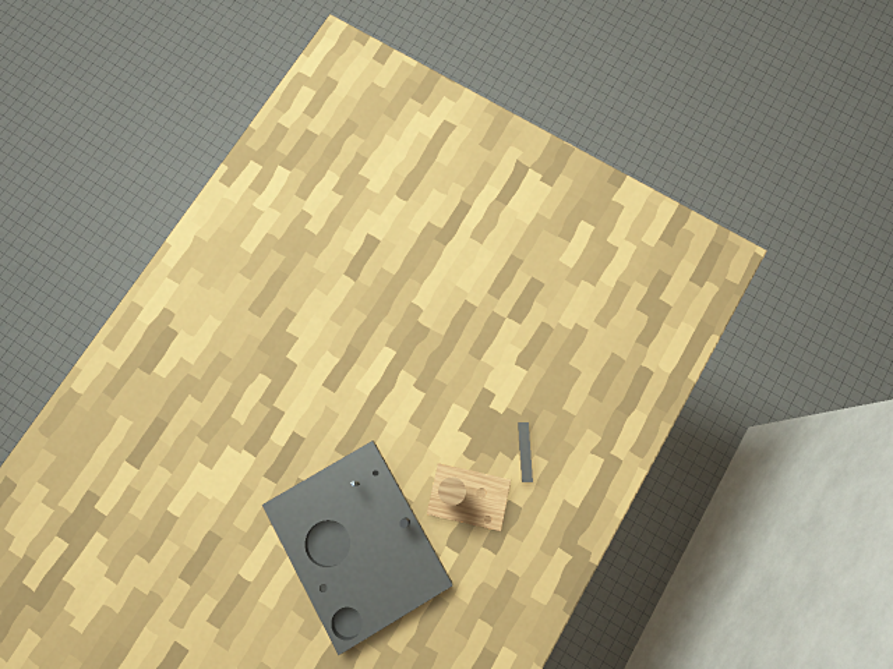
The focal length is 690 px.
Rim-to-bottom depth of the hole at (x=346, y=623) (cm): 1.8
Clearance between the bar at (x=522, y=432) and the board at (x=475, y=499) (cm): 1.3
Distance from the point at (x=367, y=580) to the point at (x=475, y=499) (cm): 15.6
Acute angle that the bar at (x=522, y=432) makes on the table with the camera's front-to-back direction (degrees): 1
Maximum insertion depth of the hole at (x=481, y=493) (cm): 0.6
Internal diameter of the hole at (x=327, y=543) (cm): 5.3
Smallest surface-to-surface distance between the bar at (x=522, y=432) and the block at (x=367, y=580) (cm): 13.2
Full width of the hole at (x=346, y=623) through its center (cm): 3.6
